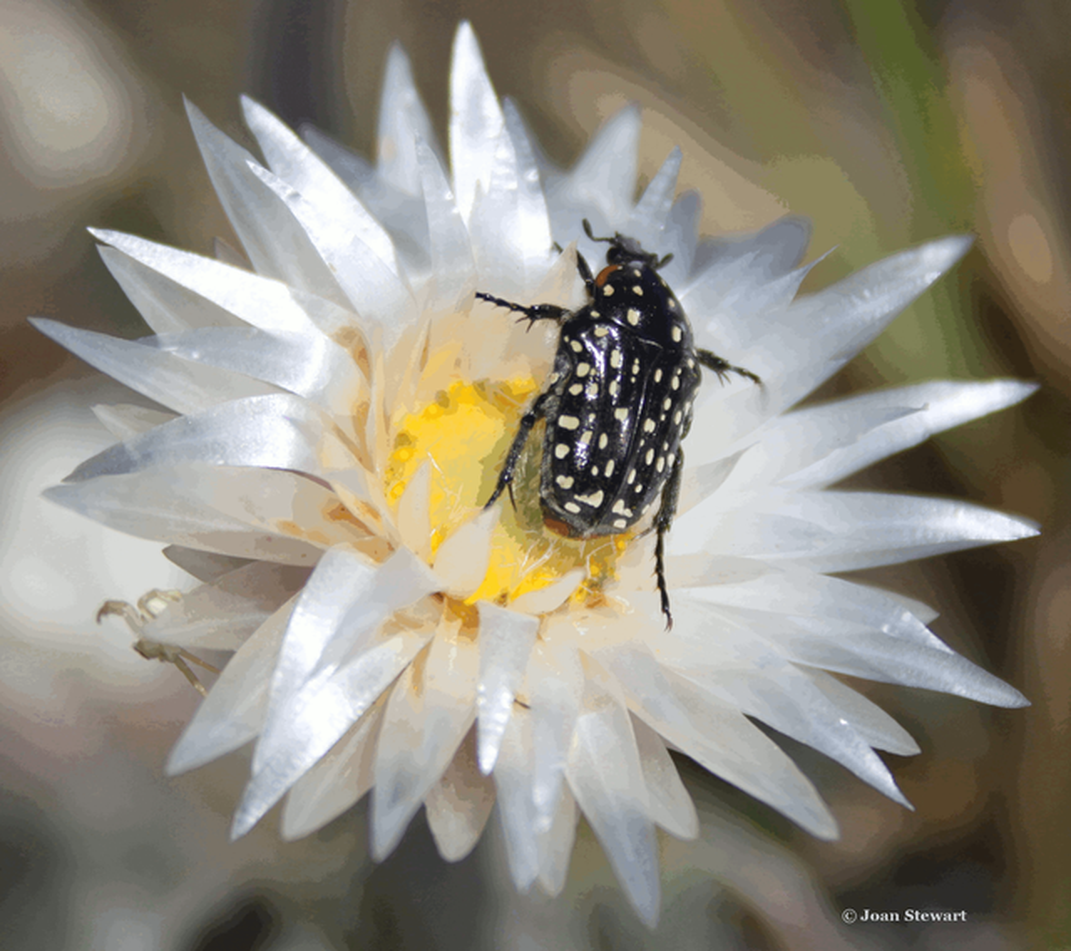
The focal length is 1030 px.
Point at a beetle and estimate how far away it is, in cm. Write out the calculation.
Pixel: (616, 400)
Edges: (630, 240), (666, 625)
Size in pixels = sqrt((666 - 630)^2 + (625 - 240)^2) = 387 px
Actual size: about 1.6 cm
Distance = focal length * actual size / size in pixels = 1030 * 1.6 / 387 = 4.3 cm
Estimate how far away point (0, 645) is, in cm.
5.1
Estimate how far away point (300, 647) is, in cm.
3.3
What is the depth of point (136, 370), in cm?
3.6
